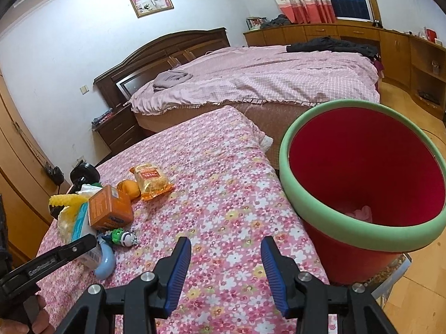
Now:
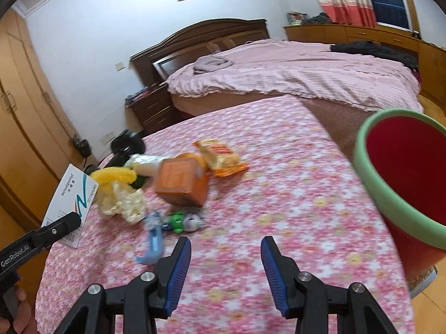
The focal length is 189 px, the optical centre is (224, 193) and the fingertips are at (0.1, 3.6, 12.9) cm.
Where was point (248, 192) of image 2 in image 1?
[171, 211]
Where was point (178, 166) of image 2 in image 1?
[99, 197]
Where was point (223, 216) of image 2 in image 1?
[150, 236]
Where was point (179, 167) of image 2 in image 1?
[101, 198]
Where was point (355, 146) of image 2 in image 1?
[279, 150]
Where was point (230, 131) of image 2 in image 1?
[167, 152]
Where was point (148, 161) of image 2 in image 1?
[87, 192]
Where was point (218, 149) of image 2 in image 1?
[147, 174]
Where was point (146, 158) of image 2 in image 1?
[88, 189]
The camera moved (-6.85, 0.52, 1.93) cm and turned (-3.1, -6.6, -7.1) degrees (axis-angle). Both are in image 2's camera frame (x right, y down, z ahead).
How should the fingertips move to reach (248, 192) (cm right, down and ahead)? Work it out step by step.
Same point in image 1: (171, 211)
Lens distortion: small
With the camera's turn undone = (171, 211) rotated by (3.1, 6.6, 7.1) degrees = (193, 195)
Parallax in x = 193 − 248 = -55 px
Pixels from centre = 193 − 224 = -31 px
Depth = (focal length × move right − pixels from centre × move ahead) / parallax = (189 × (-6.85) − (-31) × 1.93) / (-55) = (-1294.65 − (-59.83)) / (-55) = -1234.82 / (-55) = 22.5 cm
Right of the camera = (x − centre x) × depth / focal length = (248 − 224) × 22.5 / 189 = 2.9 cm
Down from the camera = (y − centre y) × depth / focal length = (192 − 193) × 22.5 / 189 = -0.1 cm
Offset = (right, down, depth) − fingertips = (2.9, -0.1, 22.5) − (0.1, 3.6, 12.9) = (2.8, -3.7, 9.6) cm
Would closing now pinch that exact spot? no
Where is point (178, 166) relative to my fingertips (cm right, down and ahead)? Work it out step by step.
Same point in image 1: (99, 197)
Lens distortion: too large to triangulate
Depth by eye ≈ 20.6 cm
Right of the camera ≈ -5.2 cm
Down from the camera ≈ -3.0 cm
Offset = (right, down, depth) − fingertips = (-5.2, -3.0, 20.6) − (0.1, 3.6, 12.9) = (-5.3, -6.6, 7.7) cm
Would closing now pinch that exact spot? no
